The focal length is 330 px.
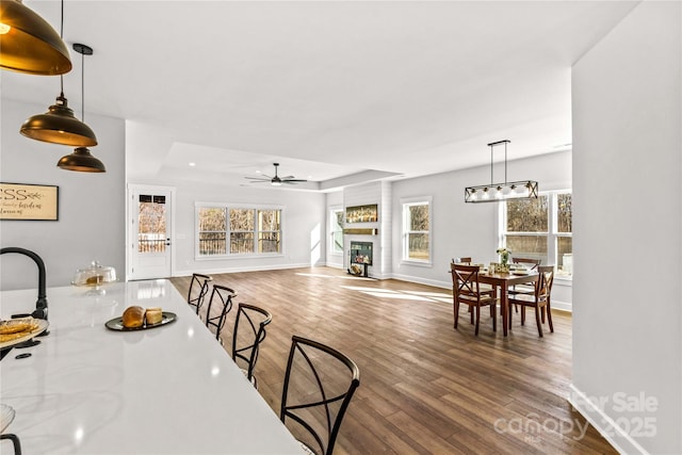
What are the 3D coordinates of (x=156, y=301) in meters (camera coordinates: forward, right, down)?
(2.30, -1.30, 0.52)

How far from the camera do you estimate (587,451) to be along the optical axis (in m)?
2.04

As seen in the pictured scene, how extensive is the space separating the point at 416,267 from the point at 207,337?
717cm

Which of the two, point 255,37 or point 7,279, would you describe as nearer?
point 255,37

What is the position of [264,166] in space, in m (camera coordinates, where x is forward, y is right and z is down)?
(7.80, -1.82, -1.45)

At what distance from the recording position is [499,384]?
288 centimetres

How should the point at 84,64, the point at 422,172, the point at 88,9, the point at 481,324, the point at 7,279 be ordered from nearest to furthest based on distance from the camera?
the point at 88,9
the point at 84,64
the point at 7,279
the point at 481,324
the point at 422,172

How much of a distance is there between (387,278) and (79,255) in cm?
676

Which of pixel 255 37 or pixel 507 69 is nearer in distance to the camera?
pixel 255 37

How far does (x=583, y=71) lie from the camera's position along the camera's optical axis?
97.2 inches

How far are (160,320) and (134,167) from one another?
6.12 m

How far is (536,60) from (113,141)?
4340 mm

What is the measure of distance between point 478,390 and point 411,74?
8.96 feet

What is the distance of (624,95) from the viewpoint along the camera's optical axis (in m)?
2.02

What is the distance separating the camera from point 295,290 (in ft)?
23.7

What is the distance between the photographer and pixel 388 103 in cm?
339

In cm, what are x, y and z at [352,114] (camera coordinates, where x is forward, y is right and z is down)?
(371, 13, -128)

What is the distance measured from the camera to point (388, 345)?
384cm

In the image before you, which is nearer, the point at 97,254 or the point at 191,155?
the point at 97,254

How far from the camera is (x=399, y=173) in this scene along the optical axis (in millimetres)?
7531

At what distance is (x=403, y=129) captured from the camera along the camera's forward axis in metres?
4.23

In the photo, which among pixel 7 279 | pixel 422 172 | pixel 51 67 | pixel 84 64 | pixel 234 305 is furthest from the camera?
pixel 422 172

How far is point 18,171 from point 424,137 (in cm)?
465
